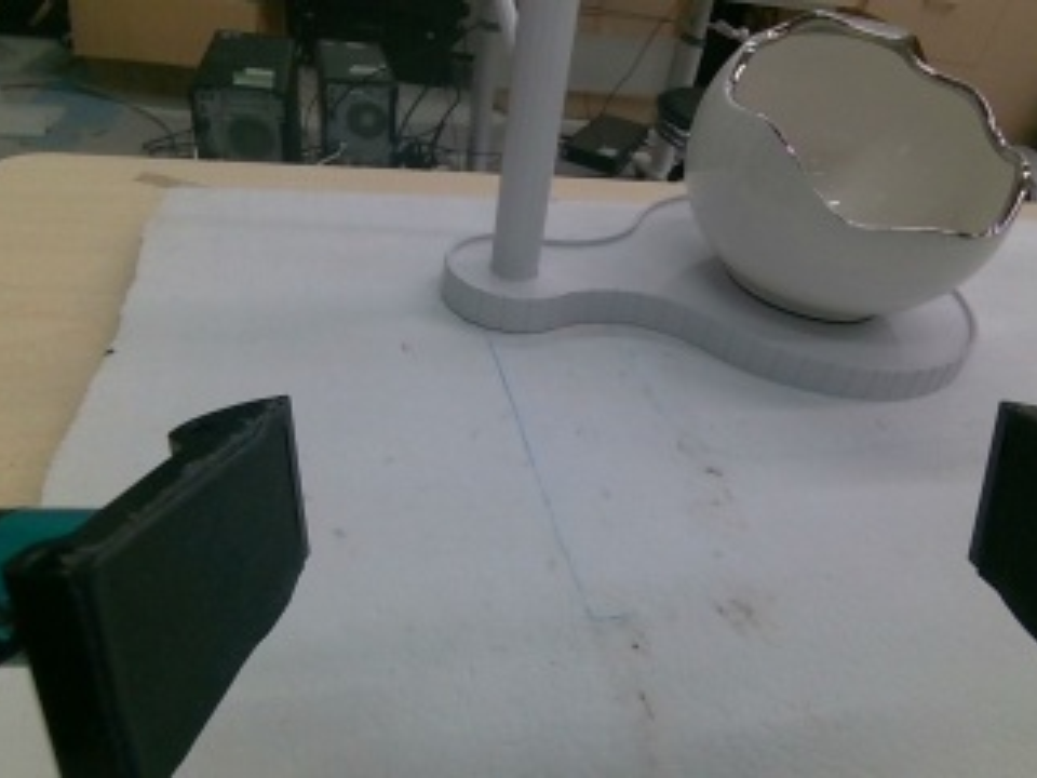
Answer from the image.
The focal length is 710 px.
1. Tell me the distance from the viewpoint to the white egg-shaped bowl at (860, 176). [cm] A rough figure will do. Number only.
34
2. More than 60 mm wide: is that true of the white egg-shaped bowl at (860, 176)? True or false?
true
